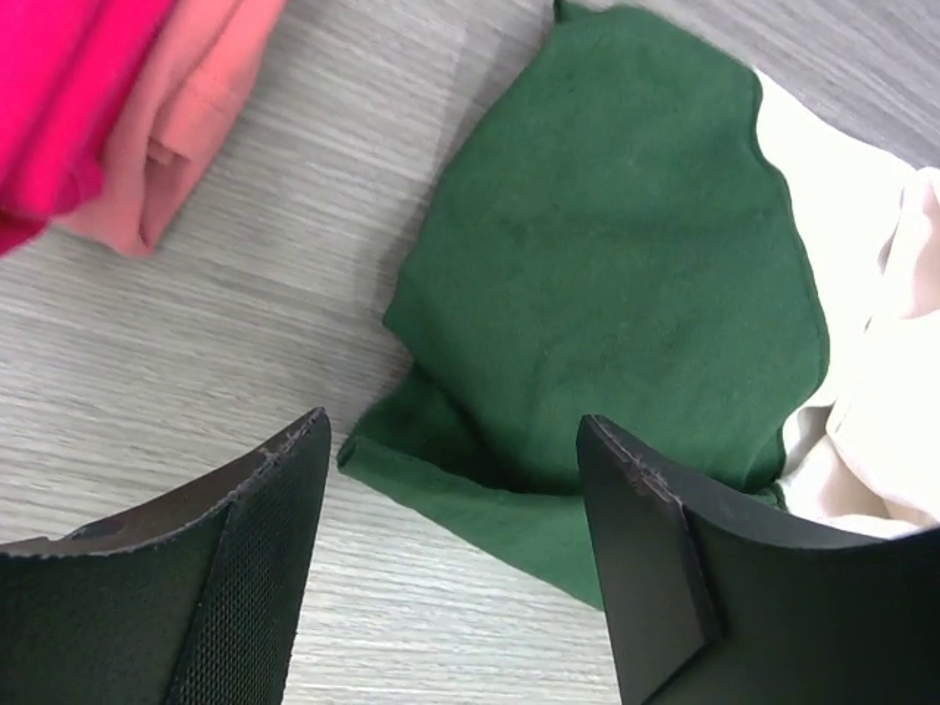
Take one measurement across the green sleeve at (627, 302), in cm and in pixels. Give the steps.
Physical size ≈ 19.5 cm
Opposite edges: (516, 565), (732, 58)
Size in pixels = √((732 − 516)² + (565 − 58)²) = 551 px
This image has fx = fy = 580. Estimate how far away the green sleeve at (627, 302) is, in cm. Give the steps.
Distance = focal length × physical size / size in pixels = 580 × 19.5 / 551 = 20.5 cm
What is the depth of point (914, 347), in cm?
22.2
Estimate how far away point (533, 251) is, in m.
0.191
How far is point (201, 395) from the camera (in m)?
0.173
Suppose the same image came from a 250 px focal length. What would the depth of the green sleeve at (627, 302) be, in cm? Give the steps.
Distance = focal length × physical size / size in pixels = 250 × 19.5 / 551 = 8.8 cm
